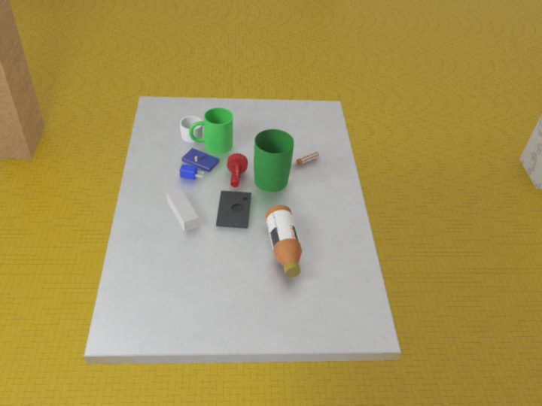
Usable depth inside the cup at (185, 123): 4 cm
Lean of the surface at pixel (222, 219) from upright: 88°
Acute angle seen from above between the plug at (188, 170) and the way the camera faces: 82°
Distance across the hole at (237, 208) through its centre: 3 cm
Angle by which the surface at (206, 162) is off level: 6°
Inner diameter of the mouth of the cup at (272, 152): 8 cm
